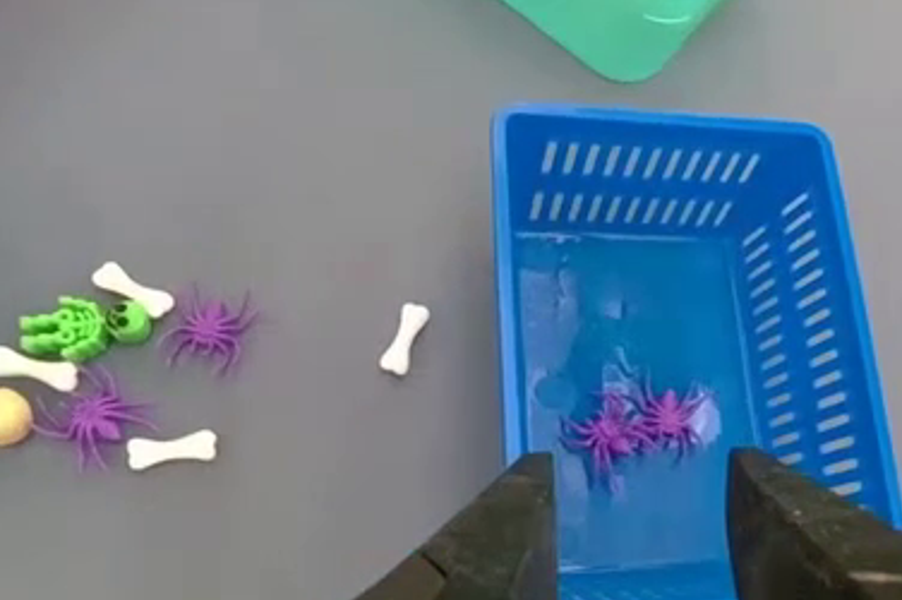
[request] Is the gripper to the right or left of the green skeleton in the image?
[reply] right
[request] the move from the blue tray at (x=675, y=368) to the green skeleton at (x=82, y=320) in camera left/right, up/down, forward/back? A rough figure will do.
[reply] 19cm to the left / 1cm up / 4cm back
